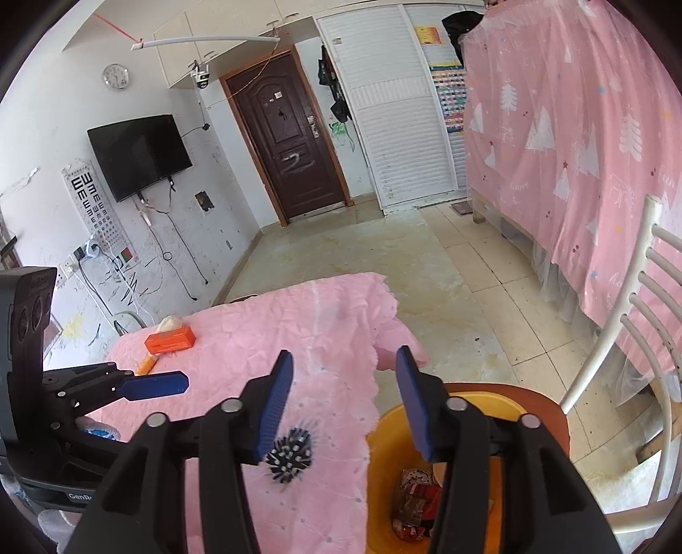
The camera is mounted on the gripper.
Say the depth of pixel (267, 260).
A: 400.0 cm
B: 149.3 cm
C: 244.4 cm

C

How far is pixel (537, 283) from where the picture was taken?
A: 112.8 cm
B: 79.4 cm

A

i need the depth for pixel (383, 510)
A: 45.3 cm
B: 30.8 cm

B

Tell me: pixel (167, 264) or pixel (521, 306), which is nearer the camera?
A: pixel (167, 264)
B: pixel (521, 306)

B

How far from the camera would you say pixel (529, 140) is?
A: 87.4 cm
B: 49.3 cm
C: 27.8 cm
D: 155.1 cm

A

